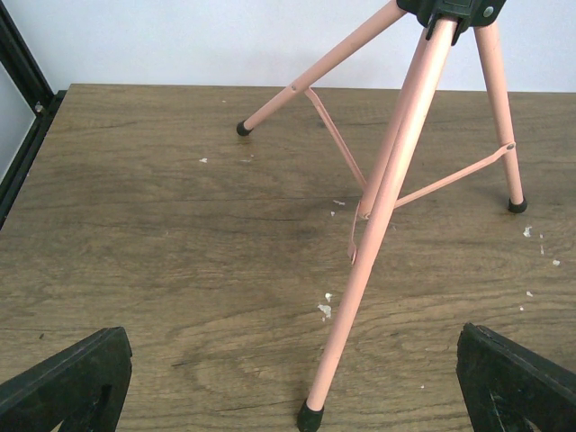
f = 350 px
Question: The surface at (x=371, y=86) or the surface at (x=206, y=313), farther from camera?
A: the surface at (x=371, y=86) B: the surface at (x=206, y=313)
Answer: A

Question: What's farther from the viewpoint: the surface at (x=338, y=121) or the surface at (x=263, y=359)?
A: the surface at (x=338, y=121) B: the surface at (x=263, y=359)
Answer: A

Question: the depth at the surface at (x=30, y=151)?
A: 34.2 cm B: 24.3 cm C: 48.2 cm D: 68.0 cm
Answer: C

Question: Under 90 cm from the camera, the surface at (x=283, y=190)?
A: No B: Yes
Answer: B

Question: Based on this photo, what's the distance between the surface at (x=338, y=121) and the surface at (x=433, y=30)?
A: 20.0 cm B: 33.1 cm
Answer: B

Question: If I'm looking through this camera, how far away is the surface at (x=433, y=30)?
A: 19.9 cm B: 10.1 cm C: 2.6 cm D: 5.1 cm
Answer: A

